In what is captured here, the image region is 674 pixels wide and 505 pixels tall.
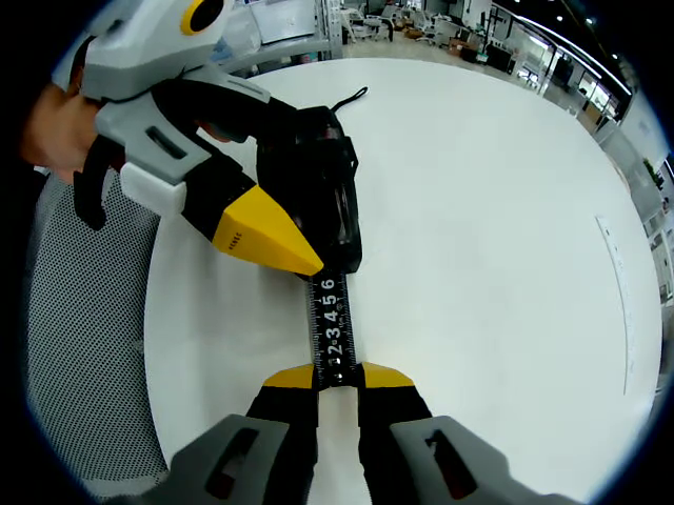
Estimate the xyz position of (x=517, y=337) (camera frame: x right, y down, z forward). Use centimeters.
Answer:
(13.1, 5.7, 11.9)

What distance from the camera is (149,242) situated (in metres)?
0.185

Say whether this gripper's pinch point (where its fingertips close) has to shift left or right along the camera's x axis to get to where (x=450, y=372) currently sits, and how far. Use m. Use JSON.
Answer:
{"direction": "right", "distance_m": 0.066}

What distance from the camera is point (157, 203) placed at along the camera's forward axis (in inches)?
2.43

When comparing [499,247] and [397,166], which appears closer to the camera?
[499,247]

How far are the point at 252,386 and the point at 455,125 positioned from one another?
0.327m

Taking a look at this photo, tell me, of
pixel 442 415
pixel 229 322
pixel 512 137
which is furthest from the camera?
pixel 512 137

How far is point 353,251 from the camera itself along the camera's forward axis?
0.369 feet

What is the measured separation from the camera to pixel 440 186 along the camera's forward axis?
17.0 cm

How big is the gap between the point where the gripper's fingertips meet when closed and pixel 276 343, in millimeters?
46

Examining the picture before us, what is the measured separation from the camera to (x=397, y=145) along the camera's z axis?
192mm

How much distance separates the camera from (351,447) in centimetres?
10.2

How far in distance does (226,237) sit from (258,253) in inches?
0.57

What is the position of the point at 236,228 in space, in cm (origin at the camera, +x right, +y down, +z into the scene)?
(-3.8, -1.2, 7.5)

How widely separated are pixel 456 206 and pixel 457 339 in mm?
104

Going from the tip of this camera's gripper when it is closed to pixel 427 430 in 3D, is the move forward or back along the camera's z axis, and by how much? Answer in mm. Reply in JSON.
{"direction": "back", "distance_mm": 76}

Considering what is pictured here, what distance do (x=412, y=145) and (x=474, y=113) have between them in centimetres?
15.8

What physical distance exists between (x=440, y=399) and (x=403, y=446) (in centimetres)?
8.8

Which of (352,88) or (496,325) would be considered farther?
(352,88)

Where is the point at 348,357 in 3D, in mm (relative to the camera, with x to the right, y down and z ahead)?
(4, 53, 114)

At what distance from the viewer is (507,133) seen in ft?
0.681

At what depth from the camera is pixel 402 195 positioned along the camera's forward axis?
168 millimetres

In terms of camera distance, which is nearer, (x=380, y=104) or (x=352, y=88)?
(x=380, y=104)

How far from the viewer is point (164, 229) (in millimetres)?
176

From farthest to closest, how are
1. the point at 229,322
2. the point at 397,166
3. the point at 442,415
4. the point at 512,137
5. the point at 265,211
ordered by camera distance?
the point at 512,137 > the point at 397,166 > the point at 229,322 > the point at 442,415 > the point at 265,211

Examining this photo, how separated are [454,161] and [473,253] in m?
0.099

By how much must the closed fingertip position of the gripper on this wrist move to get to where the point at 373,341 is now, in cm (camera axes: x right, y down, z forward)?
(1.6, -1.2, 0.3)
